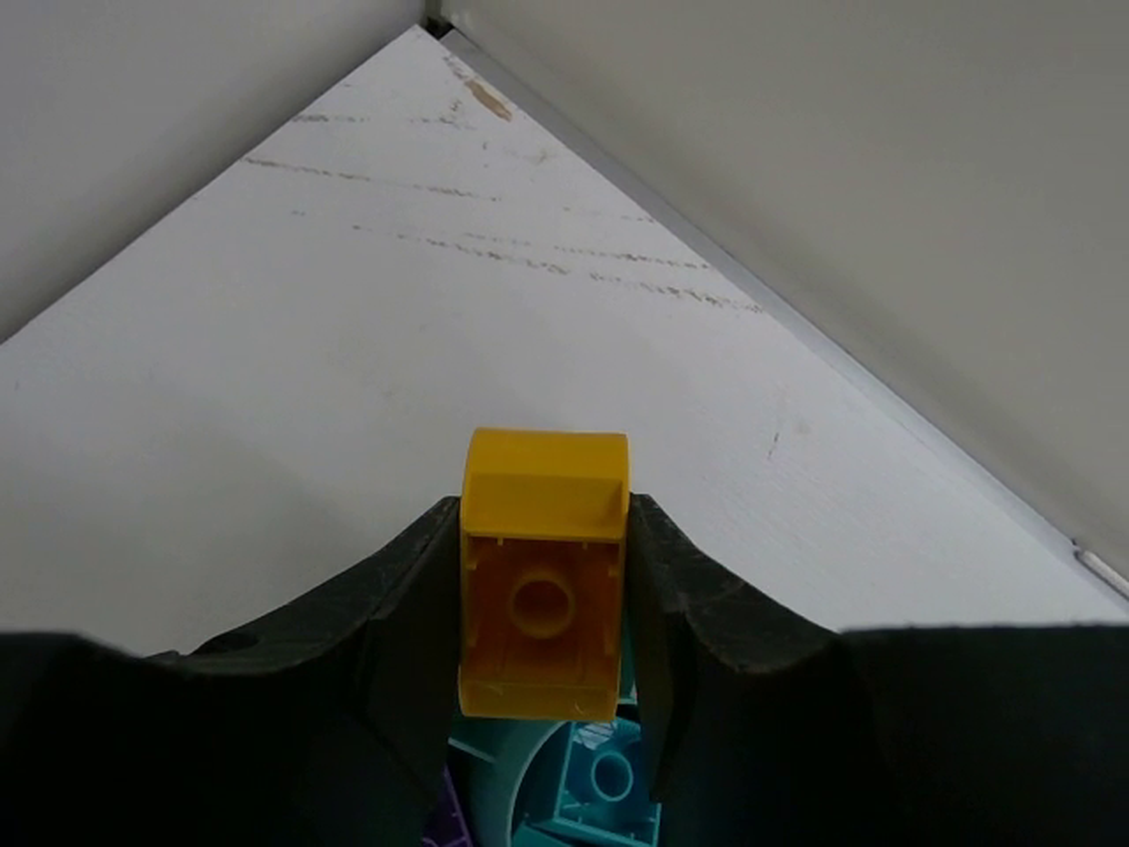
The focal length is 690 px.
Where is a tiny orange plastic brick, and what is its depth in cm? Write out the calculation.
Pixel: (547, 494)
Edges: (536, 719), (547, 433)
Size in pixels = sqrt((547 - 536)^2 + (719 - 433)^2) = 286 px
Physical size: about 5.7 cm
Depth = focal length * physical size / size in pixels = 690 * 5.7 / 286 = 13.8 cm
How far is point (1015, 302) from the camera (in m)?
0.34
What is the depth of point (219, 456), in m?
0.28
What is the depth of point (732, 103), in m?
0.34
